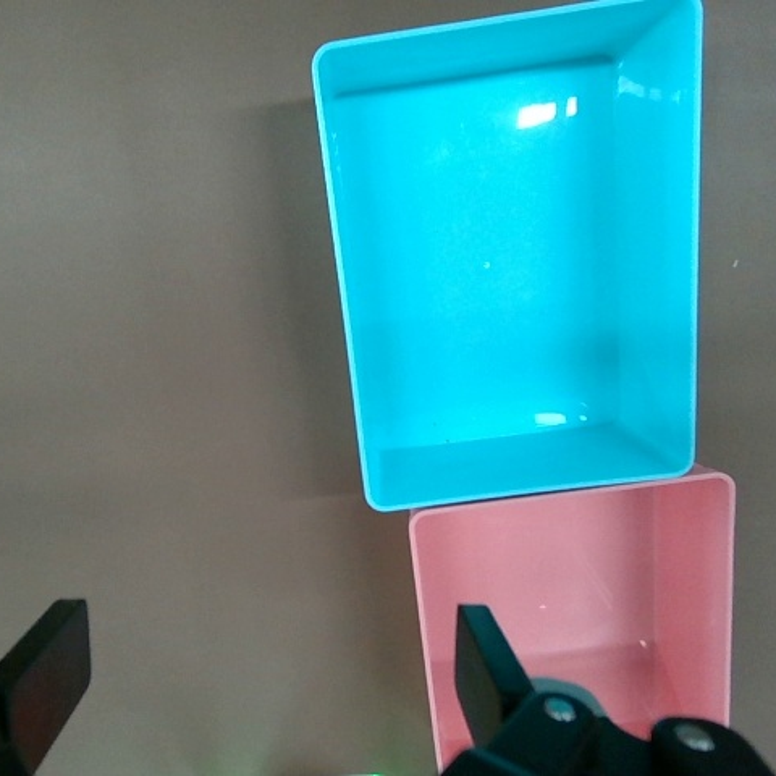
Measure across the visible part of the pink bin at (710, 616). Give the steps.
True span ≈ 26.5 cm
Opposite edges: (422, 638), (731, 594)
Apparent span = √((731 − 422)² + (638 − 594)²) = 312 px
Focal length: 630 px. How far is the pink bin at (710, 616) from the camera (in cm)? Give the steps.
Depth = focal length × true span / apparent span = 630 × 26.5 / 312 = 53.5 cm
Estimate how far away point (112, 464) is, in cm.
57.1
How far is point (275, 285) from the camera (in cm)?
52.8
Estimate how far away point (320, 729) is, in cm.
63.9
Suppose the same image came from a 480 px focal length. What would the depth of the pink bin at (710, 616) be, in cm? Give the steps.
Depth = focal length × true span / apparent span = 480 × 26.5 / 312 = 40.8 cm
